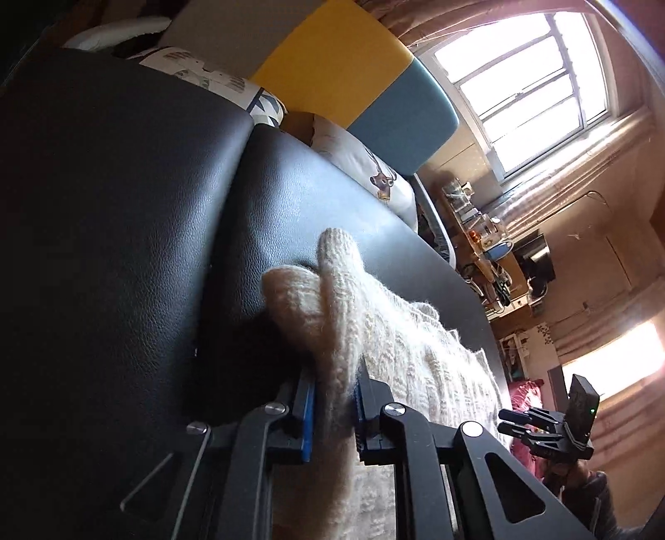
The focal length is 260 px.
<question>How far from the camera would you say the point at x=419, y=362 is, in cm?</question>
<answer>20.4 centimeters.</answer>
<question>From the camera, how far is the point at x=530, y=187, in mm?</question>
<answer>1208 millimeters.</answer>
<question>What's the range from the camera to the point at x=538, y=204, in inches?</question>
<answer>47.9 inches.</answer>
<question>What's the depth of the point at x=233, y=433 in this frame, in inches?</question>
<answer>2.7 inches.</answer>
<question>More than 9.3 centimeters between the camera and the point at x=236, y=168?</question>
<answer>Yep.</answer>
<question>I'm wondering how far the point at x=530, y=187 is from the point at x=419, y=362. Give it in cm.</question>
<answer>177.7 centimeters.</answer>
